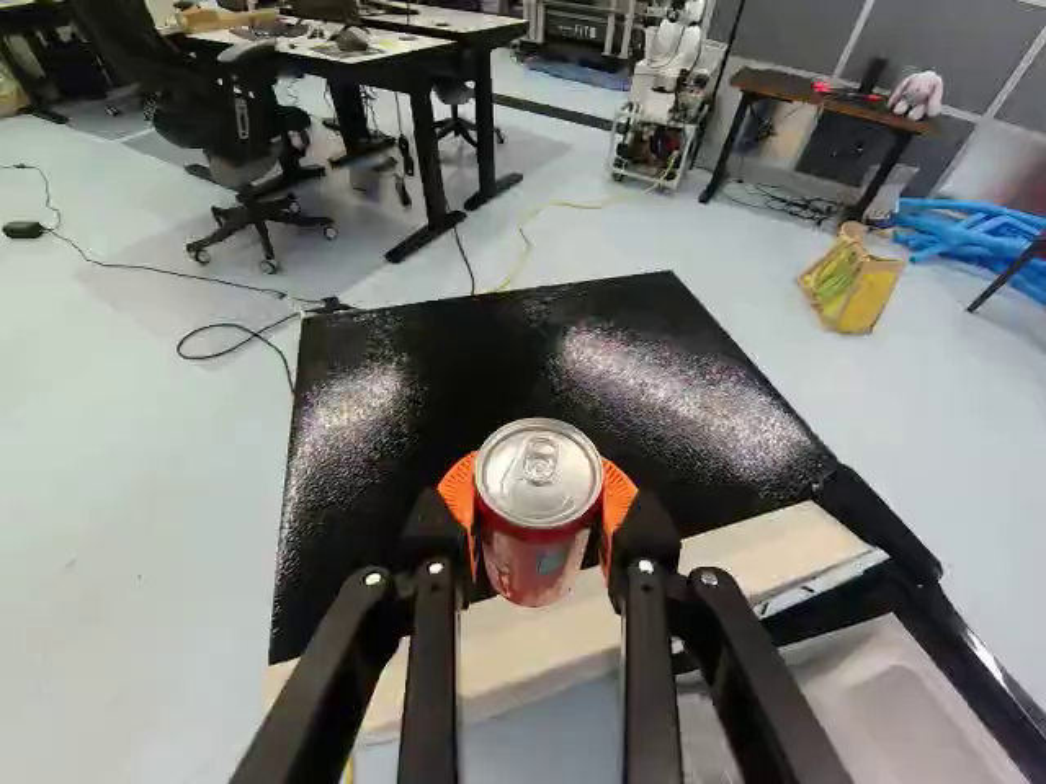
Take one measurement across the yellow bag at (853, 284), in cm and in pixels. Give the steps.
Real size: about 38.2 cm
Edge pixels: (821, 258), (882, 308)
Size in the image = sqrt((882 - 821)^2 + (308 - 258)^2) = 79 px
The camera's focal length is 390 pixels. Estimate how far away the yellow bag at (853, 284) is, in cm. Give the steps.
Distance from the camera = focal length * real size / size in the image = 390 * 38.2 / 79 = 188.6 cm
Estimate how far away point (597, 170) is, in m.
2.804
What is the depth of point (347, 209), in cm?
222.5
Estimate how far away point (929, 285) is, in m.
2.148
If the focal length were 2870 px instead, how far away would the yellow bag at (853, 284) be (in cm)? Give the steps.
Distance from the camera = focal length * real size / size in the image = 2870 * 38.2 / 79 = 1387.8 cm
